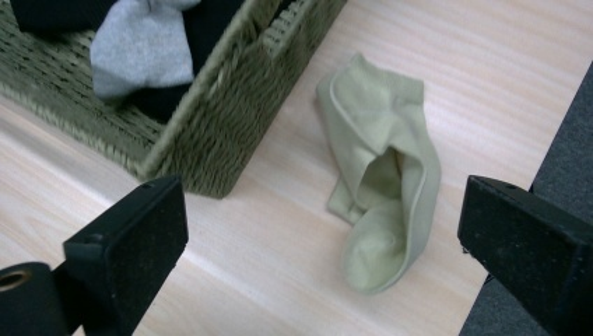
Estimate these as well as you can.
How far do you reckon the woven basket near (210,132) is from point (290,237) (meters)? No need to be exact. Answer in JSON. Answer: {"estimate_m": 0.11}
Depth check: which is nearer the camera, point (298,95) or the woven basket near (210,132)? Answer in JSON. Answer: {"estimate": "woven basket near (210,132)"}
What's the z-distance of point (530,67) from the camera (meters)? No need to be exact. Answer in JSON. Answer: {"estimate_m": 0.24}
